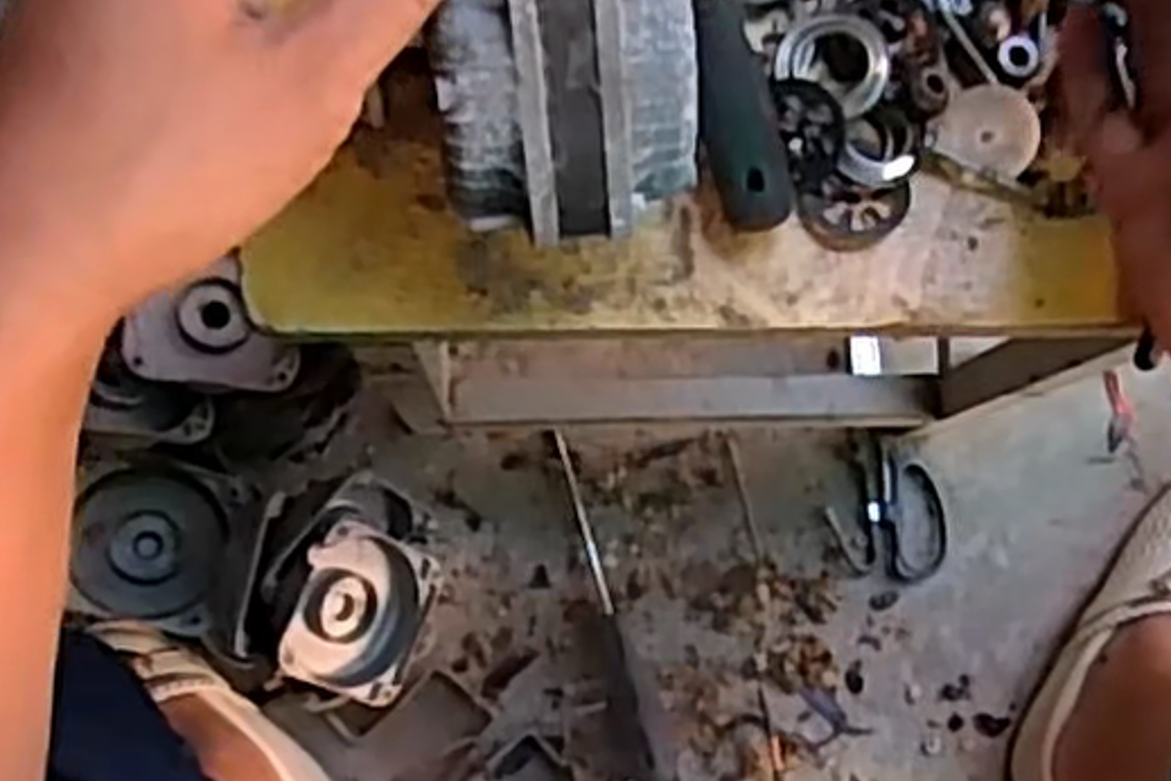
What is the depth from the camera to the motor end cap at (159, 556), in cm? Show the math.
Edge pixels: (160, 464), (160, 627)
Real size parallel to the image plane ≈ 8.5 cm
Apparent size = 627 - 464 = 163 px
Focal length ≈ 1460 px
Distance from the camera = focal length · real size / apparent size = 1460 · 8.5 / 163 = 76.1 cm
